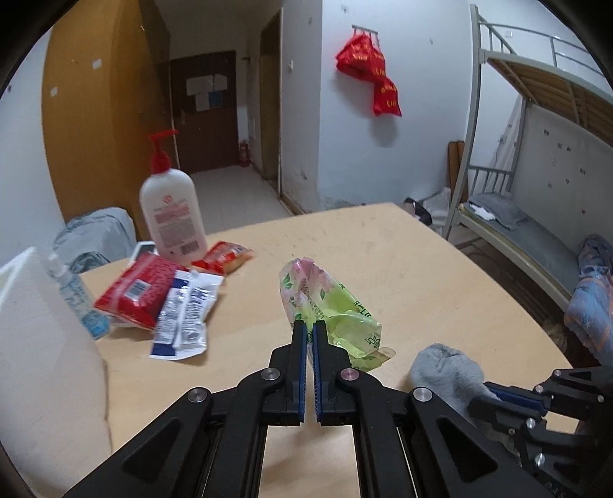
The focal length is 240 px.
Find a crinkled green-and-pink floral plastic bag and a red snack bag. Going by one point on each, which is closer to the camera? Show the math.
Crinkled green-and-pink floral plastic bag: pixel (311, 296), depth ~ 13.5 cm
Red snack bag: pixel (135, 298), depth ~ 21.1 cm
Depths: 13.5 < 21.1
Answer: crinkled green-and-pink floral plastic bag
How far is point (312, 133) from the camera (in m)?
1.398
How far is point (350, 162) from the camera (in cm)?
151.5
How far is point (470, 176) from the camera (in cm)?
165.8
